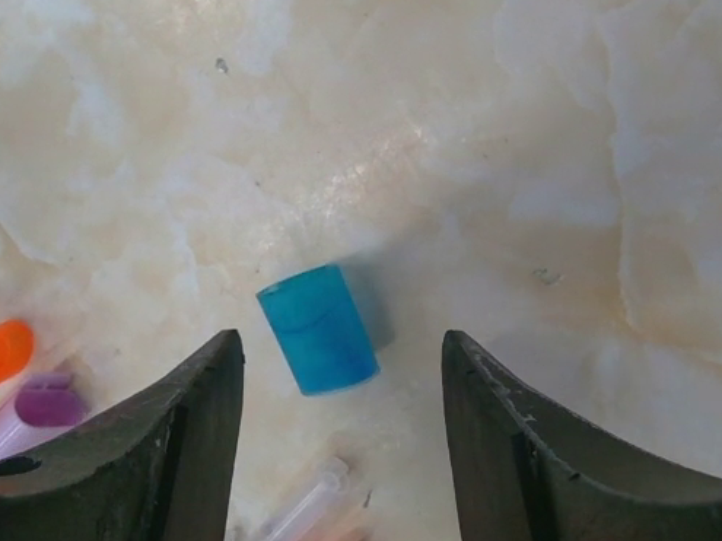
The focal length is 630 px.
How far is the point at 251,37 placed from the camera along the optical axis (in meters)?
0.163

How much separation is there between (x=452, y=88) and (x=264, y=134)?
0.051 meters

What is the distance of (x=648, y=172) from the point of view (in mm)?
147

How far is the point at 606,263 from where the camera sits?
6.07 inches

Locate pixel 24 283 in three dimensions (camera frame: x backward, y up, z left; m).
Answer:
(-0.200, -0.004, 0.107)

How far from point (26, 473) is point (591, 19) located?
5.53 inches

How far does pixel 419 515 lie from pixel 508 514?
0.336 ft

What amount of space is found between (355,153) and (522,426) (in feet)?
0.309

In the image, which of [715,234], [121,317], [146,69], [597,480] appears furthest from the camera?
[121,317]

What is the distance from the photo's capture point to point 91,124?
0.181 meters

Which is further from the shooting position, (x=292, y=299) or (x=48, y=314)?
(x=48, y=314)

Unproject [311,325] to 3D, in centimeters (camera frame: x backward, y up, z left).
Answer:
(-16.2, -1.4, 1.3)

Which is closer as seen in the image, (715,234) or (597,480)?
(597,480)

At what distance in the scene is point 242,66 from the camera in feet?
0.544

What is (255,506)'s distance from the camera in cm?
19.7

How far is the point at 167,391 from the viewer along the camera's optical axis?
0.103 metres

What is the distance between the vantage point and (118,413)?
0.095 meters

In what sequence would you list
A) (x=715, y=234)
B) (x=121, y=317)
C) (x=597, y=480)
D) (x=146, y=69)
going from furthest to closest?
(x=121, y=317), (x=146, y=69), (x=715, y=234), (x=597, y=480)

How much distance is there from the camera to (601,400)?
0.162m

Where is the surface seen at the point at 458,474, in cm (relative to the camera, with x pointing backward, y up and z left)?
(-12.8, -4.1, -2.0)

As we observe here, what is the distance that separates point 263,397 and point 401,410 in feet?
0.136

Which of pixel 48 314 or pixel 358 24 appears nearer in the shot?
pixel 358 24
